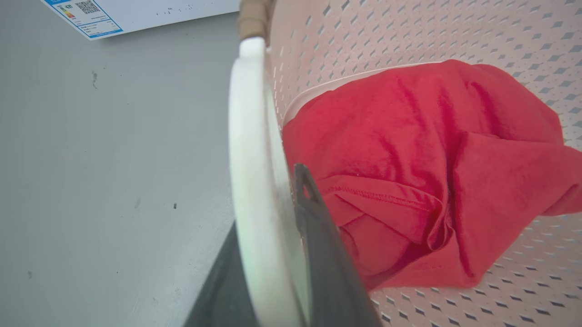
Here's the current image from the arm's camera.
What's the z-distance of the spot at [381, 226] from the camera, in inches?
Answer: The spot at [381, 226] sits about 7.9 inches away.
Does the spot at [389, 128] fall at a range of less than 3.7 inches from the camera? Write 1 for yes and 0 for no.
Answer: 0
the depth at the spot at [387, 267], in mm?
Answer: I'd say 200 millimetres.
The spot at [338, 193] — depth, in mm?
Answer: Around 197 millimetres.
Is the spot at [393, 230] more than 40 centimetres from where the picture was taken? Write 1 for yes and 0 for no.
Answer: 0
